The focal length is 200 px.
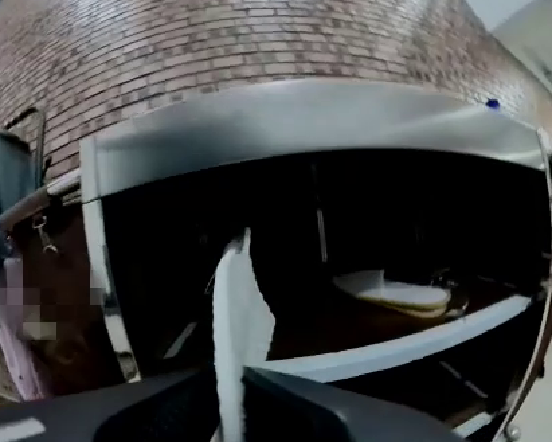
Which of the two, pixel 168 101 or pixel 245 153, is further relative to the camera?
pixel 168 101

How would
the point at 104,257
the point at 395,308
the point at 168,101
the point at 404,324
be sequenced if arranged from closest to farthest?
the point at 104,257, the point at 404,324, the point at 395,308, the point at 168,101

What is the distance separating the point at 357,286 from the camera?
1.299ft

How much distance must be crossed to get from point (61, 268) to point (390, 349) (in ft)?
1.504

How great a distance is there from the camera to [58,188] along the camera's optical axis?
0.168 m

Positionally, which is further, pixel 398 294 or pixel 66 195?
pixel 398 294

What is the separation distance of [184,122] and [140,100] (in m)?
0.697

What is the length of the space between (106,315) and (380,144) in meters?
0.330

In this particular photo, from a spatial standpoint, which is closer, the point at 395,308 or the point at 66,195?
the point at 66,195

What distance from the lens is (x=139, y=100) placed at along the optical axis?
0.614m

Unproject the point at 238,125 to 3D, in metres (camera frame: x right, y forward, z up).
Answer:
(-0.031, 0.180, 0.088)

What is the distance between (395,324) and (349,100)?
0.996 ft

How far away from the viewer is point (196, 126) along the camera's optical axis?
177 millimetres

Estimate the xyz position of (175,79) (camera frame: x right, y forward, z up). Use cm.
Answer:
(-33.7, 64.1, 54.2)

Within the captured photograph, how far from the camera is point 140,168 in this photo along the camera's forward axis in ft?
0.555

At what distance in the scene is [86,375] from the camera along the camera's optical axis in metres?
0.139

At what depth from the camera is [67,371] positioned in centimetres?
13.1

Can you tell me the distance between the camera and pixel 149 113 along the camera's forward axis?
0.572ft

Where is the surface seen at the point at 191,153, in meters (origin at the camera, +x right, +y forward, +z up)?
(-0.074, 0.175, 0.064)

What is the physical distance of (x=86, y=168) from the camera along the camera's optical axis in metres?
0.163

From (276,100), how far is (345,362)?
0.292m

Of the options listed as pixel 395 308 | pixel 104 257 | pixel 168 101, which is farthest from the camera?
pixel 168 101

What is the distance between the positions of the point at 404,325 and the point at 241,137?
33.0cm
